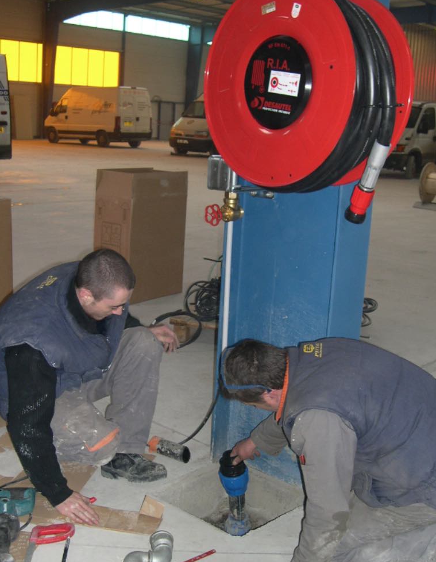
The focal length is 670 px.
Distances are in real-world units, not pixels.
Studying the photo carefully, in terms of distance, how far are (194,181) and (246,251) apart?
11.2 metres

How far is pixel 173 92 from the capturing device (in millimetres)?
28544

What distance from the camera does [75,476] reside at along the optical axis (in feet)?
9.47

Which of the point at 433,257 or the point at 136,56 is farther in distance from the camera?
the point at 136,56

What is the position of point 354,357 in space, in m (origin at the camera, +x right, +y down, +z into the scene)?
(0.45, 0.25, 2.21)

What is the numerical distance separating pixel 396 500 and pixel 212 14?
25.6 metres

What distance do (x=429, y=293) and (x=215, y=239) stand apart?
2808mm

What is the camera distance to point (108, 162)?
16502 millimetres

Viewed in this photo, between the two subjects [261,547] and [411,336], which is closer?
[261,547]

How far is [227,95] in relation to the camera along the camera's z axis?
253 cm

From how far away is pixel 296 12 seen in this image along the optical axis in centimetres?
223

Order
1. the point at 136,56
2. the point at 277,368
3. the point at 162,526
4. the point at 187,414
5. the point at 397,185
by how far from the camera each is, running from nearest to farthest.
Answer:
1. the point at 277,368
2. the point at 162,526
3. the point at 187,414
4. the point at 397,185
5. the point at 136,56

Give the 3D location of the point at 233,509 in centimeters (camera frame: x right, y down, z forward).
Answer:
(7, 97, 285)

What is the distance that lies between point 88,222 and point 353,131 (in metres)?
6.99

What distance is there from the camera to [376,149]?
2.22 meters

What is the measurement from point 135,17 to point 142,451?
26.0 meters

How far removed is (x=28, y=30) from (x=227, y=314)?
23401mm

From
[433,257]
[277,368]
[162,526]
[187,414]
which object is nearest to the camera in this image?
[277,368]

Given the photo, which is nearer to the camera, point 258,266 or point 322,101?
point 322,101

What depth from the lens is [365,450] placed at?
7.24ft

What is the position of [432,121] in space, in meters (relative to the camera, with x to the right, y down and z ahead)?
(5.15, -3.83, 16.16)

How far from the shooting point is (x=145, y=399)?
2993mm

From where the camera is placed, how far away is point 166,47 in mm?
27689
